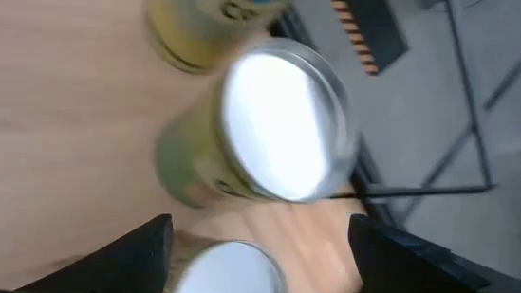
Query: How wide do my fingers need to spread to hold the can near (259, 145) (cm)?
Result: 6 cm
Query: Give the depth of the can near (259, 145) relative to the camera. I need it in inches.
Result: 5 in
